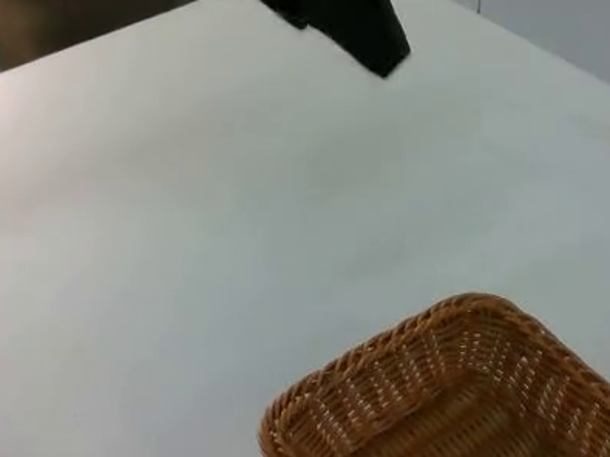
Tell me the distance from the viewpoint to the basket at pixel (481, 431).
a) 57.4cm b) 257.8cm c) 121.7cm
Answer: a
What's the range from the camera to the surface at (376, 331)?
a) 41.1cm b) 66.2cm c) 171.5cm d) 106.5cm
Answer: b
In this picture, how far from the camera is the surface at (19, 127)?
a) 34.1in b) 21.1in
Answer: a
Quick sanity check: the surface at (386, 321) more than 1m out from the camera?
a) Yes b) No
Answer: b
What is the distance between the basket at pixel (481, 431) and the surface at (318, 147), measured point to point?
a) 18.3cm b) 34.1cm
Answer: b
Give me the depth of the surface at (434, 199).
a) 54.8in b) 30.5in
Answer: b
